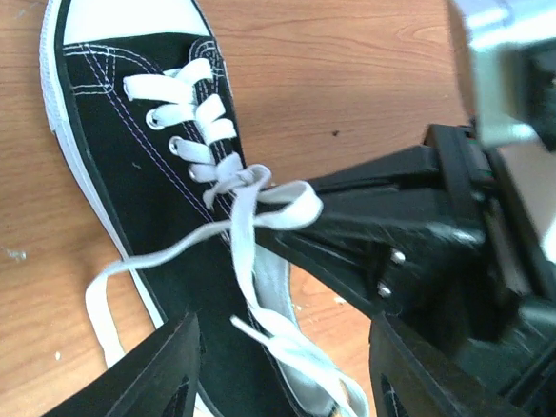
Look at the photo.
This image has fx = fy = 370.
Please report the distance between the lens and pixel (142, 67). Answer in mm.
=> Approx. 169 mm.
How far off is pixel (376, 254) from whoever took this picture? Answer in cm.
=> Approx. 14.0 cm.
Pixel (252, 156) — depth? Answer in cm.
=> Approx. 24.2 cm.
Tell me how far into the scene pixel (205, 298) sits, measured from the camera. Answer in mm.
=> Approx. 177 mm.
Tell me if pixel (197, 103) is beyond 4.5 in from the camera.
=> Yes.
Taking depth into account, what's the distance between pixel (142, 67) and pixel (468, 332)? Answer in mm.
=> Approx. 167 mm.
